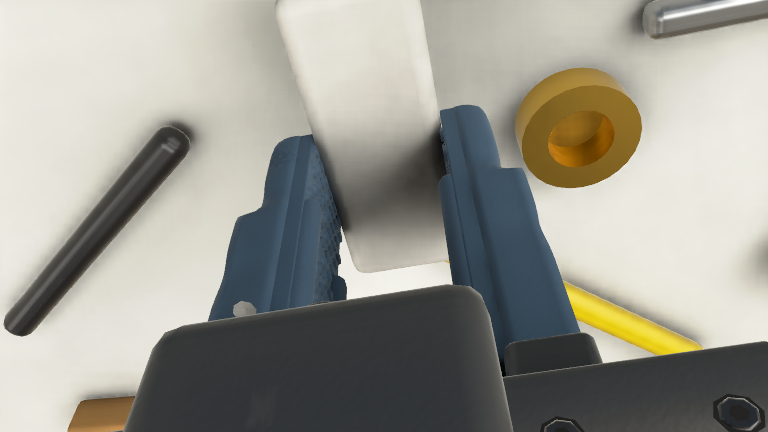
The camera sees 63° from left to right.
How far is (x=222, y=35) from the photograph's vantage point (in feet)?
0.598

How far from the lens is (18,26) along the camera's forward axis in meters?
0.180

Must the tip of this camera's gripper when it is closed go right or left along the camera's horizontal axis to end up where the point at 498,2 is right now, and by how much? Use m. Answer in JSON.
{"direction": "right", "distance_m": 0.031}

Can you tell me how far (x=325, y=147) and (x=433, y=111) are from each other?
0.026 meters

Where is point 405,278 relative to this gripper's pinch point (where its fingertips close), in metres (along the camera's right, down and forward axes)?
(0.007, 0.036, 0.084)

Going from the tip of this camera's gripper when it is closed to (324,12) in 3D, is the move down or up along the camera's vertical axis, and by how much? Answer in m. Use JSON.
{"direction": "up", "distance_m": 0.029}

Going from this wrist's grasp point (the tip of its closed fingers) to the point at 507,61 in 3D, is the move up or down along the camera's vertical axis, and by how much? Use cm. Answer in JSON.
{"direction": "up", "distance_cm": 3.4}

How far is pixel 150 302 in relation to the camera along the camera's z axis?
248mm

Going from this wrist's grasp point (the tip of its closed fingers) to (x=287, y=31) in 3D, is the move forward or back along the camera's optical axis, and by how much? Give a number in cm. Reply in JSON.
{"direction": "back", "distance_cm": 2.8}

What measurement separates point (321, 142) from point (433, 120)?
2.6 cm

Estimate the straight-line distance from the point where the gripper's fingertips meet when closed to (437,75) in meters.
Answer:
0.048

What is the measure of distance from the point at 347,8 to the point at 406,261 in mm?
69

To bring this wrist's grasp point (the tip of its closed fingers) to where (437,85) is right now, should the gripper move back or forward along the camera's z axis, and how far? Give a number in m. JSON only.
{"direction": "forward", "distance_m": 0.035}

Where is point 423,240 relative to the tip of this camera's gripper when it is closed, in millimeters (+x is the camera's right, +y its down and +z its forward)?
(9, 18, 6)

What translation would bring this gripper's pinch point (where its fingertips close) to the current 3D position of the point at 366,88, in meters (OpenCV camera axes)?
(-0.005, -0.016, -0.021)

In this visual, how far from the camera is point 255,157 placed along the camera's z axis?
0.208 m

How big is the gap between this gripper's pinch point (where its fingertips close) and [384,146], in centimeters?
1.3

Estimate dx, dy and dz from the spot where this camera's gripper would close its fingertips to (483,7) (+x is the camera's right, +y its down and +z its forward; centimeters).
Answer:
(2.7, -4.7, 2.1)

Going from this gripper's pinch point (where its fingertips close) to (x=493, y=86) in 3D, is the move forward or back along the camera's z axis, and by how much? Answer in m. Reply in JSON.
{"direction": "forward", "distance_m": 0.035}

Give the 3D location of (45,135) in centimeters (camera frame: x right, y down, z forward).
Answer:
(-10.8, -2.6, 20.2)
